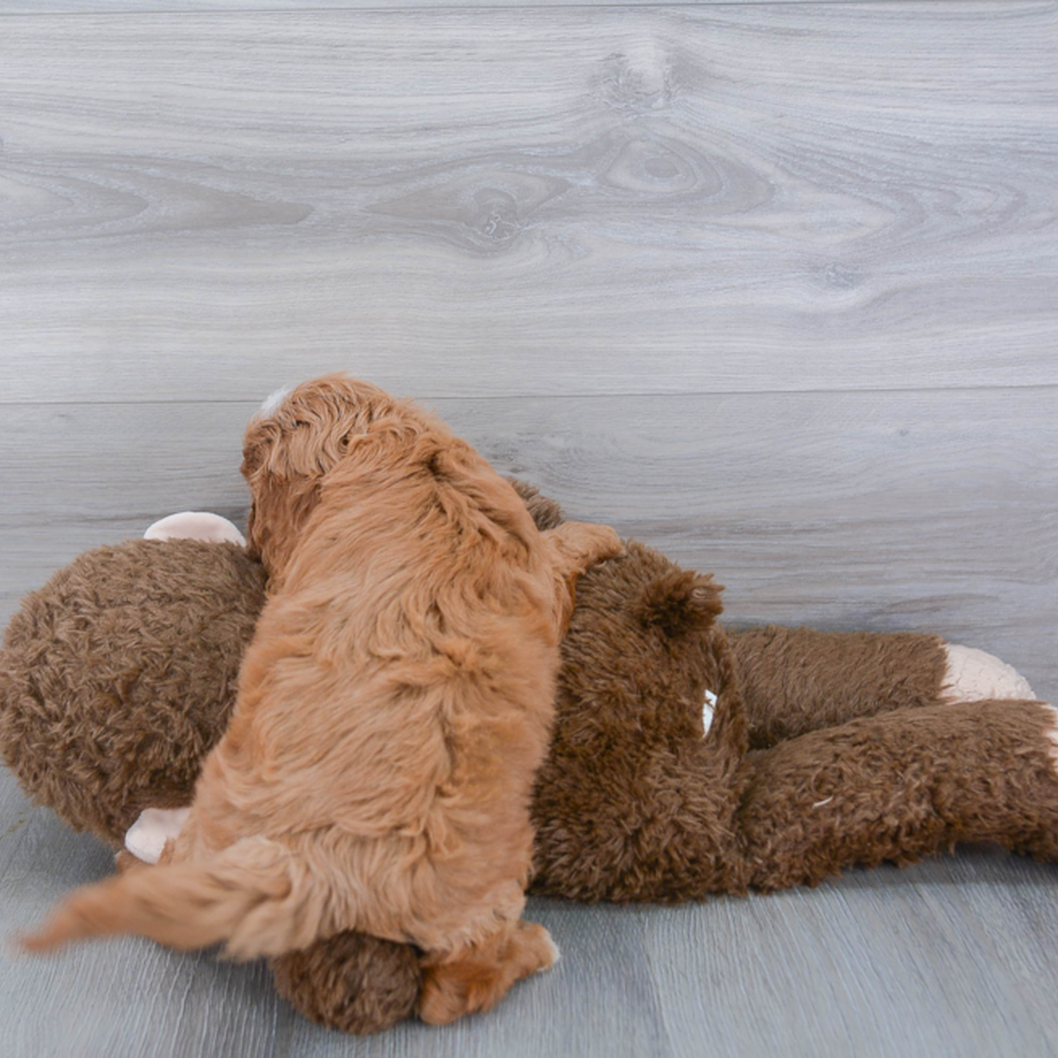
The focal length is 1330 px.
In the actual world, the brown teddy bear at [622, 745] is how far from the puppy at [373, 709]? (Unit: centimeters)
16.7 cm
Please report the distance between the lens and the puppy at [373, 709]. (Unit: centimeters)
61.7 cm
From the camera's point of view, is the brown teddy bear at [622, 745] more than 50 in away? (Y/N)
N
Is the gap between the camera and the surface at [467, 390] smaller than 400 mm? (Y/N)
N
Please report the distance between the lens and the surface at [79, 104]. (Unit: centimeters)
81.7 cm
